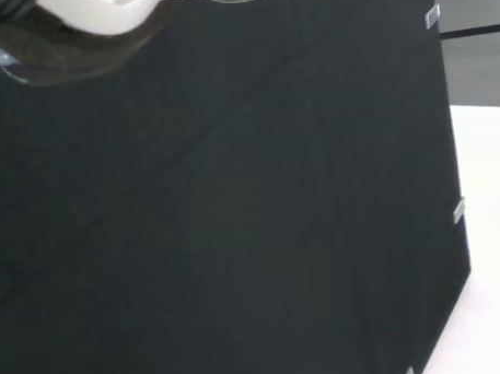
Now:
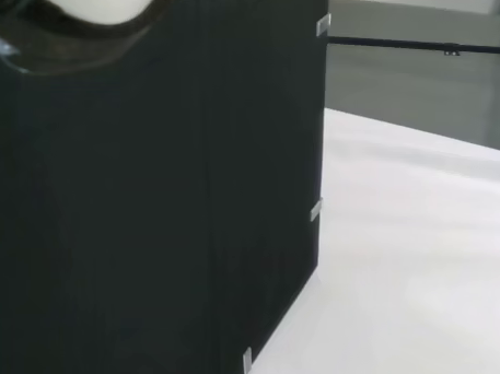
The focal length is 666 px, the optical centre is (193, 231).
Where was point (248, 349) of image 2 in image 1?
[410, 369]
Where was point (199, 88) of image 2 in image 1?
[312, 103]
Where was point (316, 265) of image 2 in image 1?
[469, 270]
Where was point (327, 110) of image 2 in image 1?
[453, 108]
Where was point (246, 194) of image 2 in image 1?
[379, 204]
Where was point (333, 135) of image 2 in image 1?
[462, 131]
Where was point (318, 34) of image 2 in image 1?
[429, 27]
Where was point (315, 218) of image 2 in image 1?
[459, 219]
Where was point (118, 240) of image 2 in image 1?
[253, 269]
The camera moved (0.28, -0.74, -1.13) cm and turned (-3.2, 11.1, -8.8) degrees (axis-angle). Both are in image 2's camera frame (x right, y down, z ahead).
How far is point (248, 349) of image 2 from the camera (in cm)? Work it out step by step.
Match in image 1: (410, 369)
Lens distortion: small
With the camera's turn undone = (410, 369) rotated by (3.2, -11.1, 8.8) degrees = (254, 346)
Parallax in x = 254 - 248 = 6 px, too small to triangulate
Depth by eye ≈ 90.1 cm
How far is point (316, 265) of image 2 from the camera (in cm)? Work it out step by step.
Match in image 1: (469, 270)
Lens distortion: small
With the camera's turn undone = (469, 270) rotated by (3.2, -11.1, 8.8) degrees = (322, 261)
Parallax in x = 322 - 316 = 6 px, too small to triangulate
Depth by eye ≈ 109.2 cm
